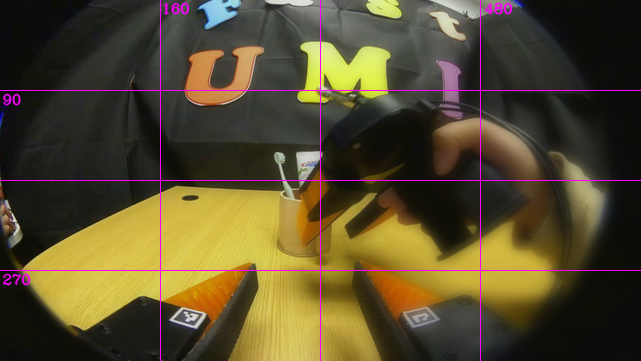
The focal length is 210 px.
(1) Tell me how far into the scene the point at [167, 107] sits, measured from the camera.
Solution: Its depth is about 21.2 in.
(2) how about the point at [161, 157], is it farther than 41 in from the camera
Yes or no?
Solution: No.
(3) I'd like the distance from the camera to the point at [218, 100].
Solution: 23.3 in, roughly.
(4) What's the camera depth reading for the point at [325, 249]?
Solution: Roughly 12.2 in.
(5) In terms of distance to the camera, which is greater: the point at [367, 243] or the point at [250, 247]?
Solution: The point at [367, 243] is further.
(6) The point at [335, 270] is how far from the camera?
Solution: The camera is 10.6 in from the point at [335, 270].
